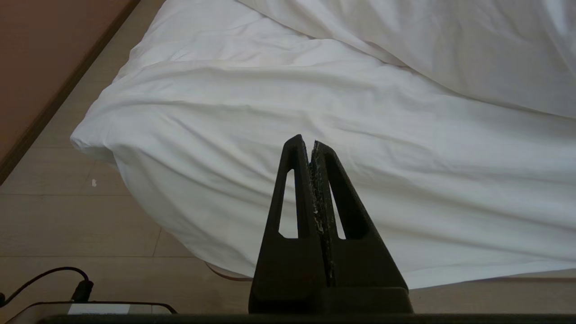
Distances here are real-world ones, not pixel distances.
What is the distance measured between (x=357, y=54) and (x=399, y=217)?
21.0 centimetres

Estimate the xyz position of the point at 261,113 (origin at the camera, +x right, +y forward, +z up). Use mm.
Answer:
(-31, 316, 54)

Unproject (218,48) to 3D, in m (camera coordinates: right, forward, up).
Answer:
(-0.090, 0.369, 0.147)

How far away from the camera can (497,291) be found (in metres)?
0.722

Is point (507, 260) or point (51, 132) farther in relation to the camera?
point (51, 132)

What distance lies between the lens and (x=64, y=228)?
825mm

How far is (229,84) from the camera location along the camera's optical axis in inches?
12.77

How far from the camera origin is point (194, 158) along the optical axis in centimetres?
32.5

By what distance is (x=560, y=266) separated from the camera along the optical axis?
1.468ft

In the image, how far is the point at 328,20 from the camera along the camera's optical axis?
373 mm

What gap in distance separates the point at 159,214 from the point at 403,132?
33.8 centimetres

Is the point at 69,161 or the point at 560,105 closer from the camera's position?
the point at 560,105

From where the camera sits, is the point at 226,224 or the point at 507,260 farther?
the point at 507,260

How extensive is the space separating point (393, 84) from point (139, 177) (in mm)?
320

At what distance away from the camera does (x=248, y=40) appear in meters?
0.380

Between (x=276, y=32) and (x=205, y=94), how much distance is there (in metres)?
0.159

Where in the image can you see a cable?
[62, 269]

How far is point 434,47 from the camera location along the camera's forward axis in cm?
30.2
